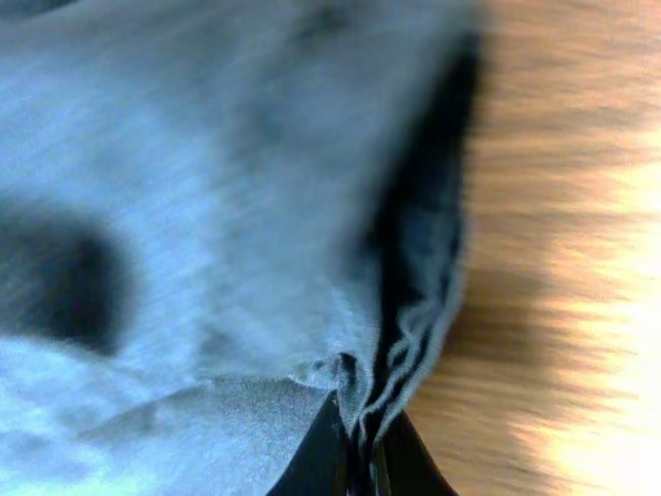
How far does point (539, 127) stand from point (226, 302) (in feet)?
0.245

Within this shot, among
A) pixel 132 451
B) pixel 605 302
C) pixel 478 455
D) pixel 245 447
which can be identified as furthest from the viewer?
pixel 132 451

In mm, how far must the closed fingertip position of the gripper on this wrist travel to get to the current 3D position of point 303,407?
19

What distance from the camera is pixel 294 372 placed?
10.5cm

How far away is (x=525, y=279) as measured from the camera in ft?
0.244

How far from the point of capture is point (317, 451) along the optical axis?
0.217ft

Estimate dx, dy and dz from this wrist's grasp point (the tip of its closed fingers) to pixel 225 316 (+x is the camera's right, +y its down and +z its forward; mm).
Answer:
(-33, -19, 12)

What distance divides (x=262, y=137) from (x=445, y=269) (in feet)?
0.147

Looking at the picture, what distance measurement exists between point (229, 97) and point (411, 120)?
38mm

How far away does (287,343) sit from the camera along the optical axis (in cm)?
10.3

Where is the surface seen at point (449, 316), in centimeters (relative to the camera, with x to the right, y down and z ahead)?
(2.3, 1.3, 8.4)

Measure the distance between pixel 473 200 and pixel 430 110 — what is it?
1.7 centimetres

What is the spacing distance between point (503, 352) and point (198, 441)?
0.289ft

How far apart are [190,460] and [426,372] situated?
0.259 ft

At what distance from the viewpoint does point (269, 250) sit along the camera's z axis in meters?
0.097

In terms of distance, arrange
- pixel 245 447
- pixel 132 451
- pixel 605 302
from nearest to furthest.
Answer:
pixel 605 302 < pixel 245 447 < pixel 132 451

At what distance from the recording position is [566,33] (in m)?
0.060

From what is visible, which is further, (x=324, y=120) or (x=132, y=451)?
(x=132, y=451)

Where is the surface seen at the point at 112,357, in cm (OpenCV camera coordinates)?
(-5.9, 3.0, 12.6)

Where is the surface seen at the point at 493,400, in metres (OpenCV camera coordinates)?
(0.032, 0.030, 0.085)

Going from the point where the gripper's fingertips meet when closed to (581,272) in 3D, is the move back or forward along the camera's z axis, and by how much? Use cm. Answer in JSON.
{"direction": "back", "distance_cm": 2.5}

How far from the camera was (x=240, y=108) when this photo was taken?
0.092 m

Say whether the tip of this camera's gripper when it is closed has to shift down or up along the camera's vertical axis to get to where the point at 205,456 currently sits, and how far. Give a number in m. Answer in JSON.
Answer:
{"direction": "down", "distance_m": 0.023}

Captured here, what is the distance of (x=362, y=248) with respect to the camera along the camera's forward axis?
0.089 m

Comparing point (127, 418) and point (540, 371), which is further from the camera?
point (127, 418)

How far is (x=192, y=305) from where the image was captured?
0.355 feet

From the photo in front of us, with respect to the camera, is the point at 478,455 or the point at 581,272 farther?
the point at 478,455
